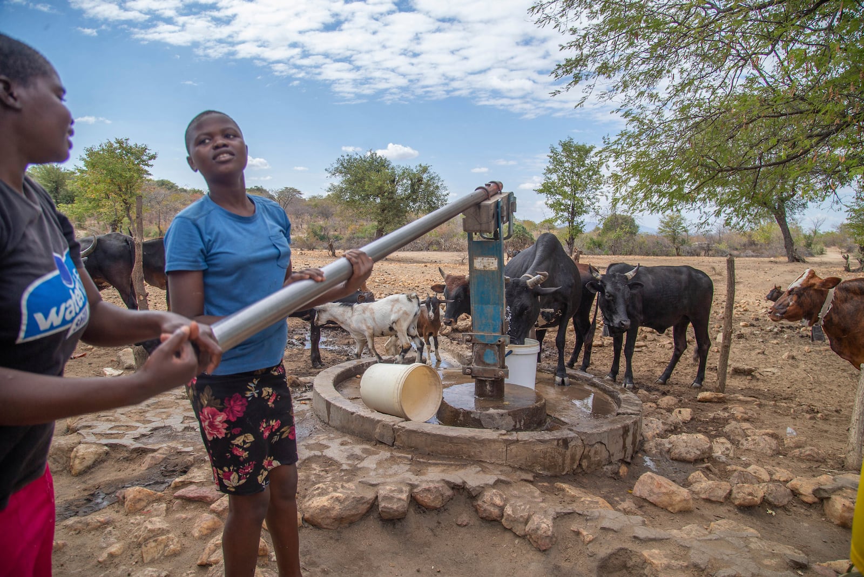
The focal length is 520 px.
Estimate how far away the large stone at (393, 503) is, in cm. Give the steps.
Endpoints: (393, 483), (393, 519)
Real size ≈ 23.4 cm
Size in pixels = 519 - 483 = 36 px
Distance from the camera = focal length × real size / size in pixels = 520 × 23.4 / 36 = 338.0 cm
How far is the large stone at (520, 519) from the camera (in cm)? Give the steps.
Endpoints: (528, 499), (514, 532)
Real size ≈ 23.7 cm
Size in pixels = √((528 - 514)² + (532 - 499)²) = 36 px
Distance from the camera = focal length × real size / size in pixels = 520 × 23.7 / 36 = 342.3 cm
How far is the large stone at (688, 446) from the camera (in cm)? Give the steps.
Endpoints: (669, 449), (712, 449)
Real size ≈ 39.6 cm
Size in pixels = 712 - 669 = 43 px
Distance from the camera = focal length × real size / size in pixels = 520 × 39.6 / 43 = 478.9 cm
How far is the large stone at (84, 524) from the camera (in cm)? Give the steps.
Endpoints: (62, 527), (113, 519)
Real size ≈ 31.5 cm
Size in pixels = √((113 - 62)² + (527 - 519)²) = 52 px
Distance from the camera = focal length × real size / size in pixels = 520 × 31.5 / 52 = 315.0 cm
